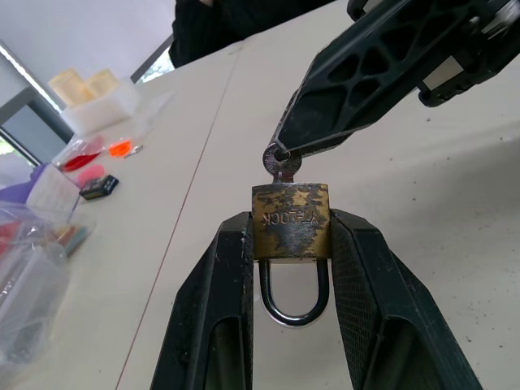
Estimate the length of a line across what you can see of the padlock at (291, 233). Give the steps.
Actual size ≈ 4.4 cm
Edge pixels: (289, 183), (295, 326)
Size in the image = √((295 − 289)² + (326 − 183)²) = 143 px
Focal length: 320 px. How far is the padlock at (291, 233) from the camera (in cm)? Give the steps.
Distance = focal length × actual size ÷ size in the image = 320 × 4.4 ÷ 143 = 9.8 cm
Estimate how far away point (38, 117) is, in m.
0.819
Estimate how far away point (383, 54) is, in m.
0.087
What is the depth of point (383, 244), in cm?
7.1
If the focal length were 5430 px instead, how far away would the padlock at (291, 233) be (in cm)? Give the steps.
Distance = focal length × actual size ÷ size in the image = 5430 × 4.4 ÷ 143 = 167.1 cm
